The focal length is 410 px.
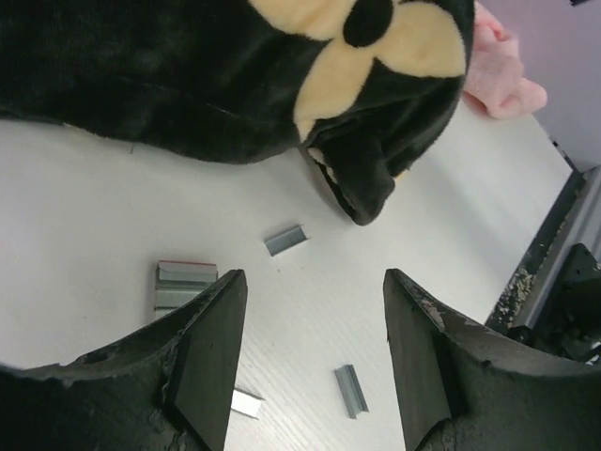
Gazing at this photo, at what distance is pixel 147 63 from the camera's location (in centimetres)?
23.5

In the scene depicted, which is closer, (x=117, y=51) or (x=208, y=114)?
(x=117, y=51)

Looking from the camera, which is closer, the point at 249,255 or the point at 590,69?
the point at 249,255

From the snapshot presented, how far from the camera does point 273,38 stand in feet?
0.768

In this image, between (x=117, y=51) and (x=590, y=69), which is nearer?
(x=117, y=51)

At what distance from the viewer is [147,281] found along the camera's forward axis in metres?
0.268

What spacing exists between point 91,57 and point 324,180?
7.80 inches

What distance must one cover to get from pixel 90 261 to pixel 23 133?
0.094 m

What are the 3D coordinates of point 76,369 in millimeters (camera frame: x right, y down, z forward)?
(-34, 22, 64)

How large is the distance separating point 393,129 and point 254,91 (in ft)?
0.350

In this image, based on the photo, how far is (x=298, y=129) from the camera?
28.0cm

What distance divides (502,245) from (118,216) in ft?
1.270

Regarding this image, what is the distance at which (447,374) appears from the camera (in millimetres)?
76

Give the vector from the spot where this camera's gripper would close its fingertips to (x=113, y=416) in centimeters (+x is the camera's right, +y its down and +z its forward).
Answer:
(-3.0, 0.6, -9.6)

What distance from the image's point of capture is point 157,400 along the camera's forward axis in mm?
67

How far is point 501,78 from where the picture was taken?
49.2cm

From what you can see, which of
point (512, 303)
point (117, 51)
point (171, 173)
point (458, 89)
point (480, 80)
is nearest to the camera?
point (117, 51)

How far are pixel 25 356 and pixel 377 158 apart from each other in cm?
25.0

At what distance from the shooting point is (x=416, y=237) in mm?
386

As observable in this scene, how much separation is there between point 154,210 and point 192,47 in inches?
4.41

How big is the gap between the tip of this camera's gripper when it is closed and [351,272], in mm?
195

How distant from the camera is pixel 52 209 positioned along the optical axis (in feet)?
0.845

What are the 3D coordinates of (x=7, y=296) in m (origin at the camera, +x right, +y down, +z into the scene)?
(-0.163, 0.040, 0.233)

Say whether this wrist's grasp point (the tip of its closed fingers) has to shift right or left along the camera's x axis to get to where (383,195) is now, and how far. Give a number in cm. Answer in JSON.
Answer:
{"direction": "right", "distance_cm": 5.8}

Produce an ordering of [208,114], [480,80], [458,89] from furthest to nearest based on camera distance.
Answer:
[480,80] → [458,89] → [208,114]

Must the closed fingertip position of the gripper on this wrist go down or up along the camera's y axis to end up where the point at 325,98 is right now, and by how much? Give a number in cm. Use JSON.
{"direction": "up", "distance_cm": 10.3}

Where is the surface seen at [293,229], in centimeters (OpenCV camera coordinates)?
(-0.5, 0.3, 32.9)
